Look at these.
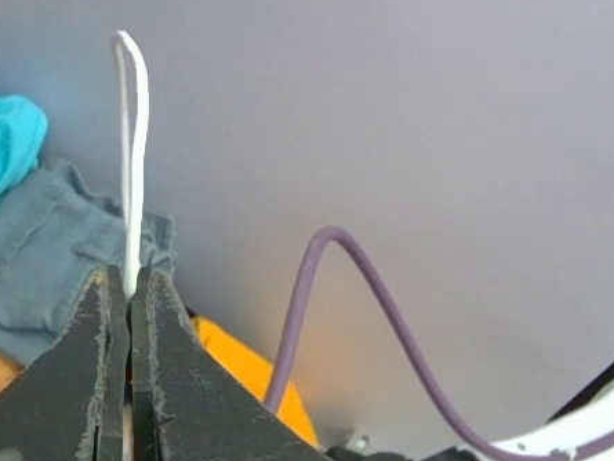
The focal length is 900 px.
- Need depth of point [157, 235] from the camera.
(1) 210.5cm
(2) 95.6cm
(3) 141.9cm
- (2)
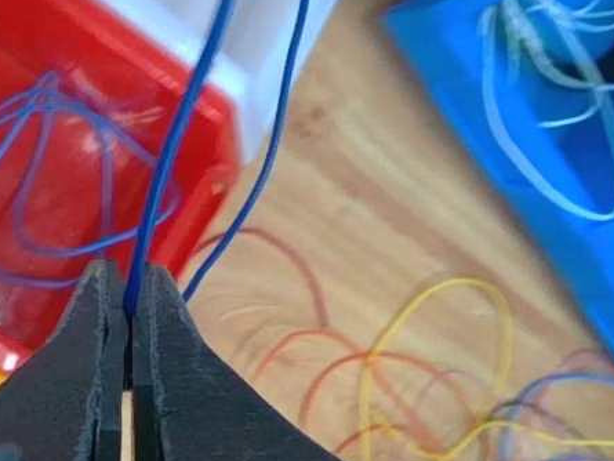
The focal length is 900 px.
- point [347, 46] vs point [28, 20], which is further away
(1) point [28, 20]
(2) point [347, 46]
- (2)
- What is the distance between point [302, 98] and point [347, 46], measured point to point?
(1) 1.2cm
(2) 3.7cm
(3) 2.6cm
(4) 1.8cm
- (2)
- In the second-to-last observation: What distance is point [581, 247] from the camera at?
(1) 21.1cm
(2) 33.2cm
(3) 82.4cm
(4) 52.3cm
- (3)
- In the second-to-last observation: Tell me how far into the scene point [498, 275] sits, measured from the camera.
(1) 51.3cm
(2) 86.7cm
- (2)
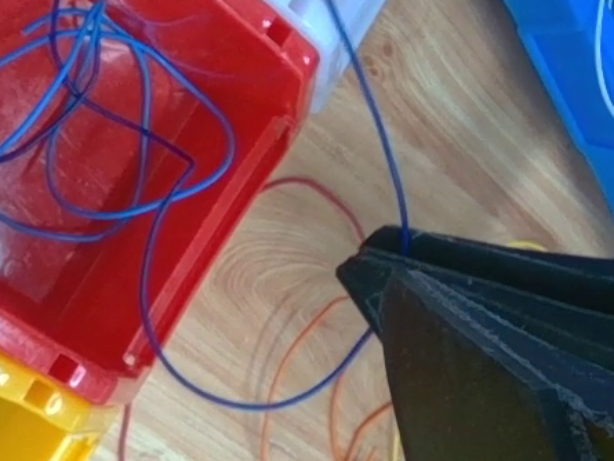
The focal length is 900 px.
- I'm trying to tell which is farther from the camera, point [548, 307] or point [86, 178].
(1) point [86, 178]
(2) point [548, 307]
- (1)
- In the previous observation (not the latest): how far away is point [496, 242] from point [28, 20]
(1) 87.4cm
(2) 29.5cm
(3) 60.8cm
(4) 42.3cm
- (2)
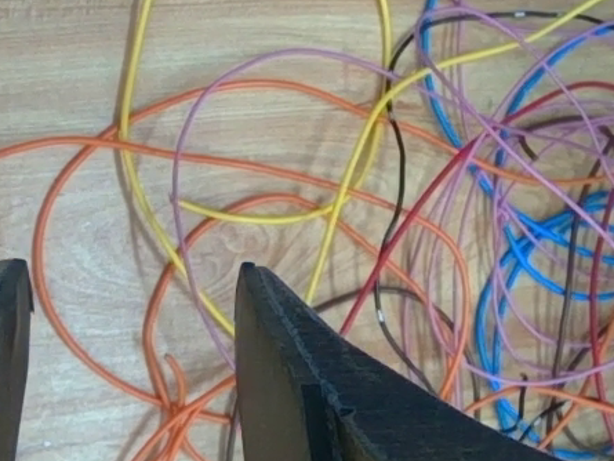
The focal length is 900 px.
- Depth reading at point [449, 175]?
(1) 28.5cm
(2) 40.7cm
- (1)
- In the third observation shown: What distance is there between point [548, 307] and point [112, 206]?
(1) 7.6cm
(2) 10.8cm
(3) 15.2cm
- (3)
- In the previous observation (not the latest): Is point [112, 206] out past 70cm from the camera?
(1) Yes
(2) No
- (2)
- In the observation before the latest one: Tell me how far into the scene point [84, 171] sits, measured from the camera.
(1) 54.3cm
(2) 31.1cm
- (2)
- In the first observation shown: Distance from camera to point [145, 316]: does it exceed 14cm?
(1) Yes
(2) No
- (2)
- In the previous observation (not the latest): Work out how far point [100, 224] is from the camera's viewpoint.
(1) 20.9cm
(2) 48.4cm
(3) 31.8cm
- (3)
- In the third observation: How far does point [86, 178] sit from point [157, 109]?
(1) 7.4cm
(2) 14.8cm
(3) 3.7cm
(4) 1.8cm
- (3)
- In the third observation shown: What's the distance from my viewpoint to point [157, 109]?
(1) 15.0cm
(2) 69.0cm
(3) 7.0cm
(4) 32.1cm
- (4)
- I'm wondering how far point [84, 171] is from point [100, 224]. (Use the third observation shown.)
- 2.0cm
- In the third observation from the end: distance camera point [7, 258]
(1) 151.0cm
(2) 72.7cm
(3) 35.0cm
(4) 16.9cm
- (3)
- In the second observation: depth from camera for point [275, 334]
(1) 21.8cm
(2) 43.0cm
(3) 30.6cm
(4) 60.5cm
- (2)
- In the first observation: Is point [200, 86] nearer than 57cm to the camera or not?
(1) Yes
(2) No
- (2)
